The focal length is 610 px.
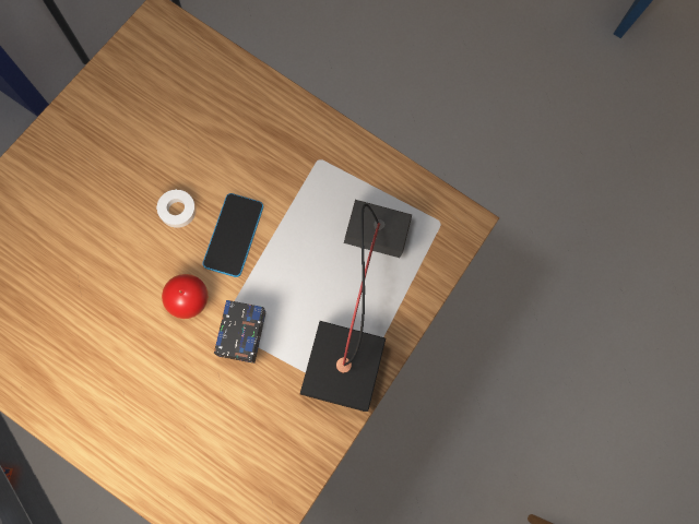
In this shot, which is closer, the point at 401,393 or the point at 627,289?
the point at 401,393

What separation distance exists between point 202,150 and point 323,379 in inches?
19.41

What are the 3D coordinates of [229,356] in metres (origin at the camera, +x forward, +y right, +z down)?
(1.015, -0.198, 0.156)

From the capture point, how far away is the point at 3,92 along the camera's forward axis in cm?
211.1

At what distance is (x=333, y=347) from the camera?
40.27 inches

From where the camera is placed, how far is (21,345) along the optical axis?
105.3 cm

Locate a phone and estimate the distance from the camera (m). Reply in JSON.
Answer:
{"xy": [233, 235], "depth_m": 1.117}

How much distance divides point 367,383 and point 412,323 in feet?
0.51

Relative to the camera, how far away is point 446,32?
2.32m

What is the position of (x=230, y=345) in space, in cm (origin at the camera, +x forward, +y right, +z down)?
(101.8, -19.7, 13.9)

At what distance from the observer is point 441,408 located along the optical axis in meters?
1.98

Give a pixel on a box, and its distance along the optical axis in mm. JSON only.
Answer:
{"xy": [240, 331], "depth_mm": 1025}

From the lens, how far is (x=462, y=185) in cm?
217.3

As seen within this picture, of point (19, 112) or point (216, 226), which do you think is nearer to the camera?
point (216, 226)

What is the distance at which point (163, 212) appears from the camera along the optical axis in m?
1.11

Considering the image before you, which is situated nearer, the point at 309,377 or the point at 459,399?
the point at 309,377

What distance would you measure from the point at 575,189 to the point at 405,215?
131.2 centimetres

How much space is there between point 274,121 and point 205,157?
0.490 feet

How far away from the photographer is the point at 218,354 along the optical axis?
101.4cm
